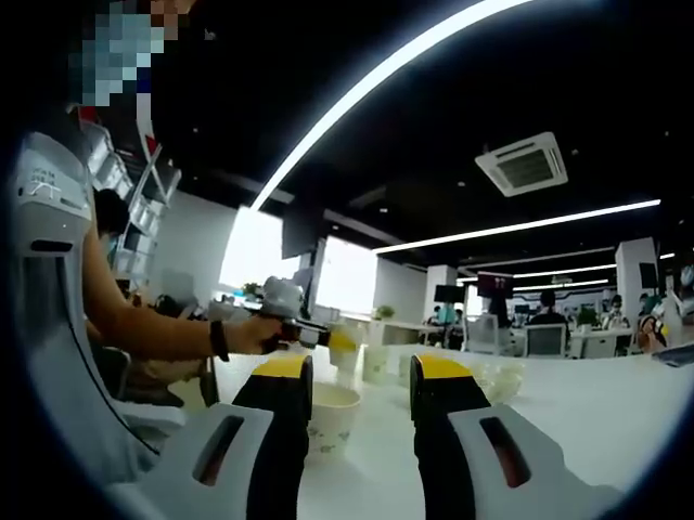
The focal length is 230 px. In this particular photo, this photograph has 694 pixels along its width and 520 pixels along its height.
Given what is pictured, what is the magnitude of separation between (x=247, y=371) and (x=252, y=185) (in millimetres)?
4217

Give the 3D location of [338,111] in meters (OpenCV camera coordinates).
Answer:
(-0.179, -1.288, 1.802)

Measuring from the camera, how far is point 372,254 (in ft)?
21.71

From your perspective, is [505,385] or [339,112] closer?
[505,385]

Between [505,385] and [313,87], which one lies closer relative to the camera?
[505,385]

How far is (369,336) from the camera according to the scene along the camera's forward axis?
4.34 metres

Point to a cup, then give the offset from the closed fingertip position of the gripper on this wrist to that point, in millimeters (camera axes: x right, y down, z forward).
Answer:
(331, 417), offset (-37, 99, 45)

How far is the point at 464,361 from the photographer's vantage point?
832mm

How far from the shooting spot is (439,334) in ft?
13.85

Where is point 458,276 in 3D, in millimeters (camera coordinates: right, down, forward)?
(2971, 731, 6384)

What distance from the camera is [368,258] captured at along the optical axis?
6.48m

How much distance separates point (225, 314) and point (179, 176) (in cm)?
228.9

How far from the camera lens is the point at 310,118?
2362mm

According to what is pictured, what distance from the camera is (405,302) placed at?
655.2cm

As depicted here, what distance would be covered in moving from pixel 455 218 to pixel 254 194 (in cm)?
404.4

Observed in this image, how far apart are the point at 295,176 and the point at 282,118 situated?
4.461ft

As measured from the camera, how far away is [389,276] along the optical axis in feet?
21.37
